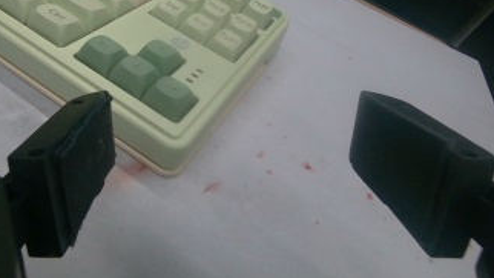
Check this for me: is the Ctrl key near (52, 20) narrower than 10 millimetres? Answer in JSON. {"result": false}
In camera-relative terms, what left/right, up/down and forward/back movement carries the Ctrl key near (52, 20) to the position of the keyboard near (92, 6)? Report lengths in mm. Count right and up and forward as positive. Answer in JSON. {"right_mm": 13, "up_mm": 11, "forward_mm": 15}
